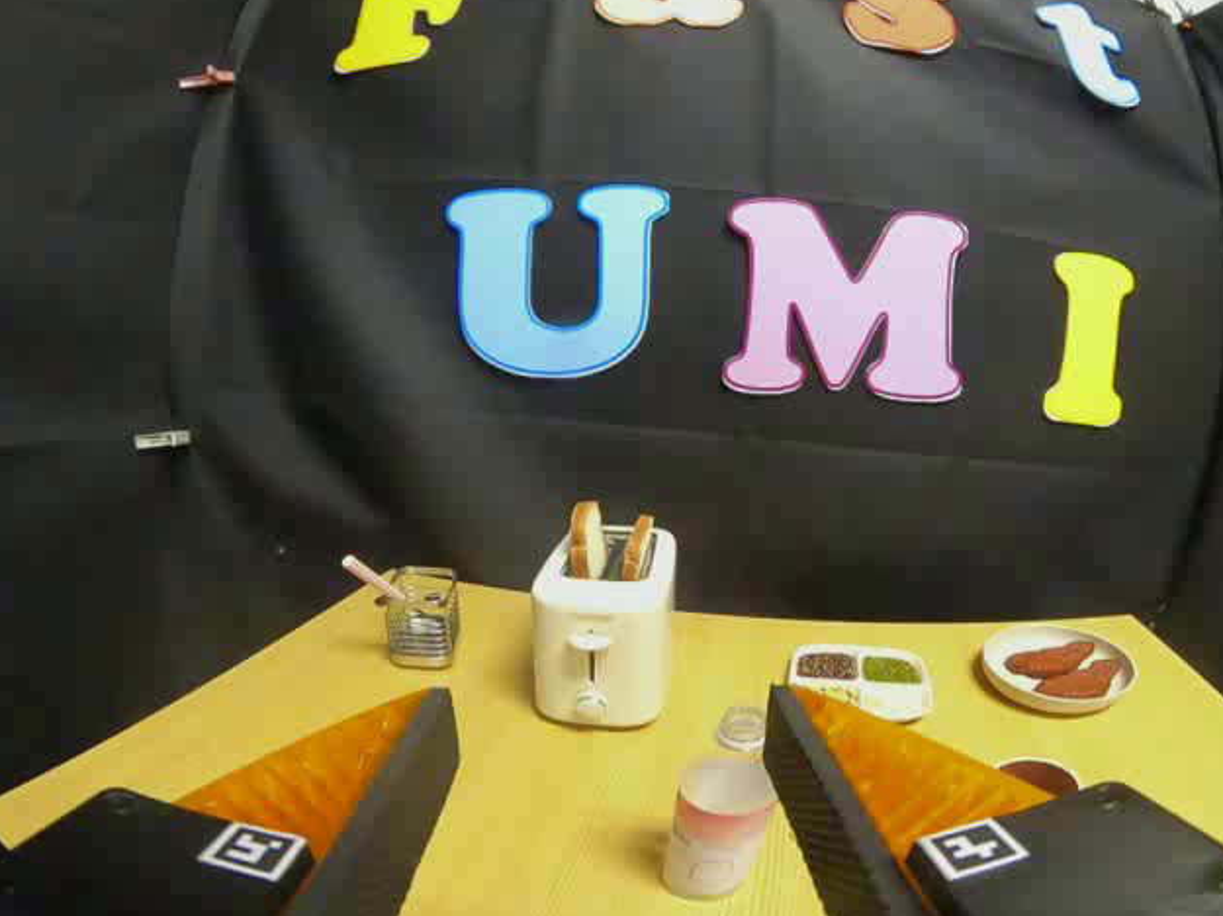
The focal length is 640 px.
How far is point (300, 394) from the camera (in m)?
0.89
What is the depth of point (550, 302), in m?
0.85
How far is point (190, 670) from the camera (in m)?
0.83
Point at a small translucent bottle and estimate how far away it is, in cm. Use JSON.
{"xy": [742, 729], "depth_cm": 30.2}
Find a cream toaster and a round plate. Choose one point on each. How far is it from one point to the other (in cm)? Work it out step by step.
Cream toaster: at (601, 625), depth ≈ 51.2 cm
Round plate: at (1059, 668), depth ≈ 56.1 cm
Difference across the image ≈ 52.7 cm
Depth difference = 56.1 − 51.2 = 4.9 cm
Total distance = √(difference across the image² + depth difference²) = √(52.7² + 4.9²) = 52.9 cm
